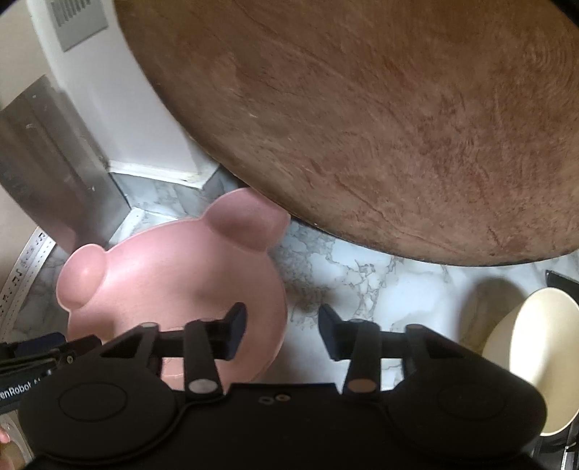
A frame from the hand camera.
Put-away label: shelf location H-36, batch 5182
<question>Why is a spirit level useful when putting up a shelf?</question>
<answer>It shows whether the shelf is truly horizontal.</answer>
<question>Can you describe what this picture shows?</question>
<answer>A black gripper is held over a marbled surface with a pink dish with two ear-like bumps, a cream-coloured cup and a large round brown board.</answer>
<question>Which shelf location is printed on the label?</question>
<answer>The shelf location is H-36.</answer>
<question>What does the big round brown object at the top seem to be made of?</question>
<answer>Wood</answer>
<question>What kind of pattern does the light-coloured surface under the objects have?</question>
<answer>Grey and white marbling</answer>
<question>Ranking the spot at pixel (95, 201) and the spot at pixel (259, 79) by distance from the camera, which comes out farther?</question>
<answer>The spot at pixel (95, 201)</answer>
